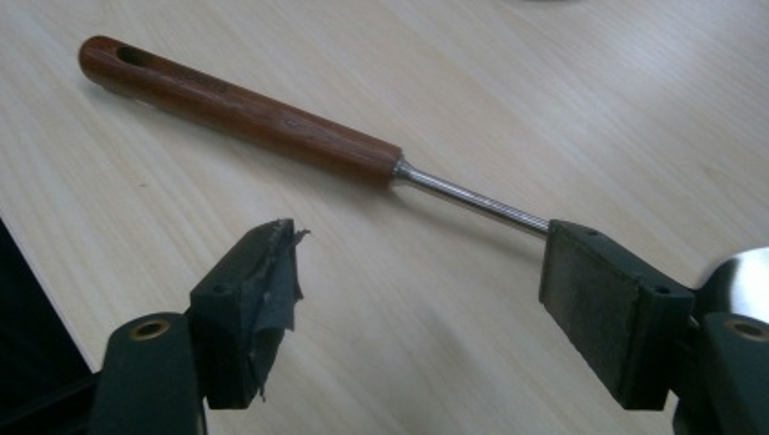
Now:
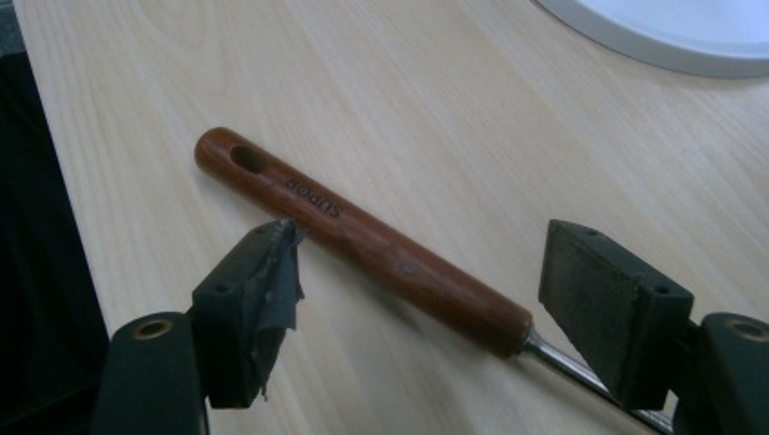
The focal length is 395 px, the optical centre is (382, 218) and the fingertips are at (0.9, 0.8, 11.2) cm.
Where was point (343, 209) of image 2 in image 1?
[227, 86]
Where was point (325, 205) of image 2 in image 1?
[213, 84]
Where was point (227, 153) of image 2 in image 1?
[112, 53]
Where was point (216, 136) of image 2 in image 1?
[98, 43]
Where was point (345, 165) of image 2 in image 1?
[221, 60]
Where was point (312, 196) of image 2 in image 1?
[199, 78]
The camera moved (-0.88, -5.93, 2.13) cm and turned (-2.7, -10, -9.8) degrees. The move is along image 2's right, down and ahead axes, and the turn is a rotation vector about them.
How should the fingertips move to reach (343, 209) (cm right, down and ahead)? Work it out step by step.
In image 1: (227, 86)
Lens distortion: small
Corrected for the turn = (227, 86) rotated by (2.7, 10, 9.8) degrees = (325, 53)
Disparity in y = 53 - 209 = -156 px
Pixels from centre = 53 - 218 = -165 px
Depth = (focal length * move down - pixels from centre * move ahead) / disparity = (395 * (-5.93) - (-165) * 2.13) / (-156) = (-2342.35 - (-351.45)) / (-156) = -1990.9 / (-156) = 12.8 cm
Right of the camera = (x - centre x) * depth / focal length = (343 - 382) * 12.8 / 395 = -1.3 cm
Down from the camera = (y - centre y) * depth / focal length = (209 - 218) * 12.8 / 395 = -0.3 cm
Offset = (right, down, depth) - fingertips = (-1.3, -0.3, 12.8) - (0.9, 0.8, 11.2) = (-2.2, -1.1, 1.6) cm
Between the fingers? no
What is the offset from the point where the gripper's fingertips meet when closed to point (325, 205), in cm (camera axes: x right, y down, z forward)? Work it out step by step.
In image 1: (213, 84)
Lens distortion: small
Corrected for the turn = (213, 84) rotated by (2.7, 10, 9.8) degrees = (312, 50)
Disparity in y = 50 - 205 = -155 px
Pixels from centre = 50 - 218 = -168 px
Depth = (focal length * move down - pixels from centre * move ahead) / disparity = (395 * (-5.93) - (-168) * 2.13) / (-155) = (-2342.35 - (-357.84)) / (-155) = -1984.51 / (-155) = 12.8 cm
Right of the camera = (x - centre x) * depth / focal length = (325 - 382) * 12.8 / 395 = -1.8 cm
Down from the camera = (y - centre y) * depth / focal length = (205 - 218) * 12.8 / 395 = -0.4 cm
Offset = (right, down, depth) - fingertips = (-1.8, -0.4, 12.8) - (0.9, 0.8, 11.2) = (-2.7, -1.2, 1.6) cm
Between the fingers? no
